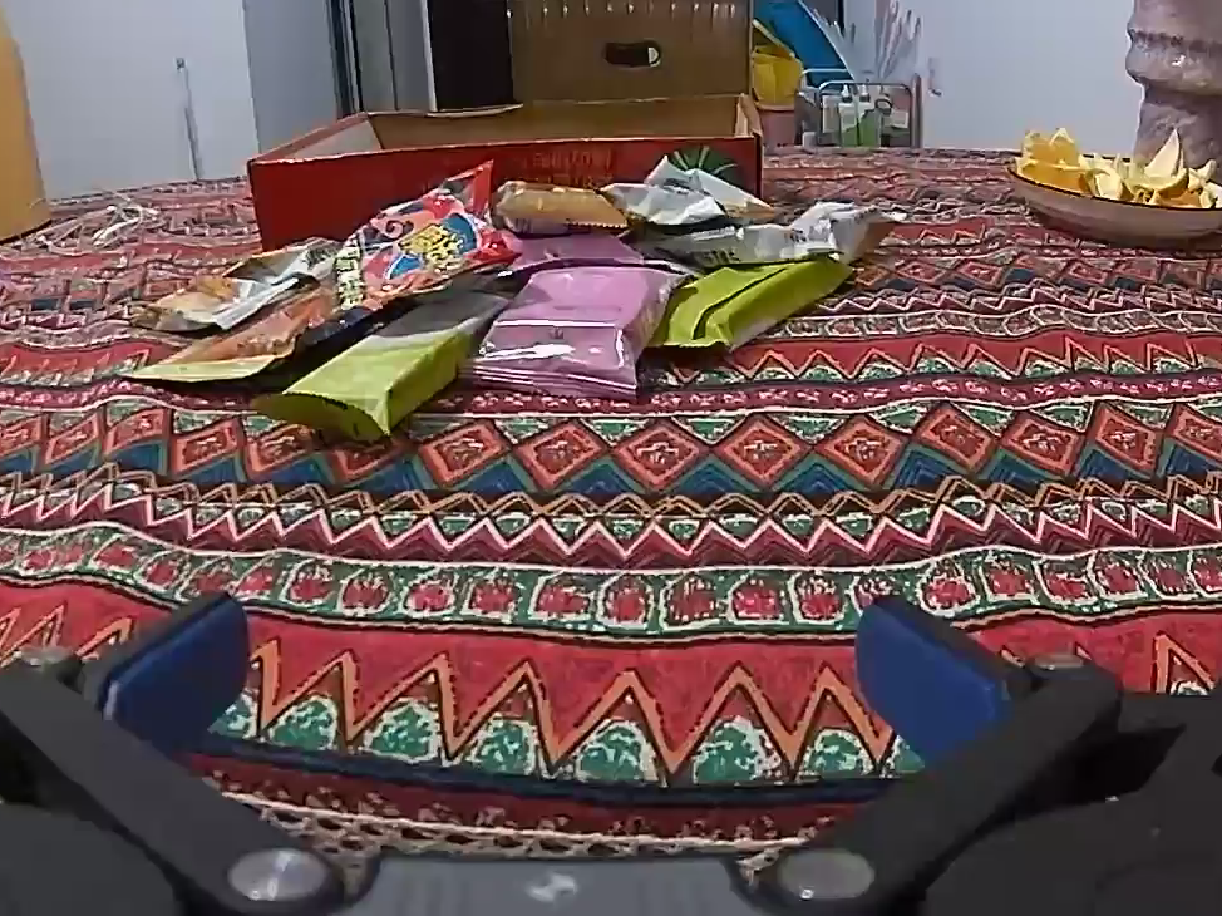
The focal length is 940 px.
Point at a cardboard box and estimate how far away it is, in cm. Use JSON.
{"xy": [591, 44], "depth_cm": 143.4}
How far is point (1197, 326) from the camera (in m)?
0.398
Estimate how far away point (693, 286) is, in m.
0.428
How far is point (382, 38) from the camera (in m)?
4.287
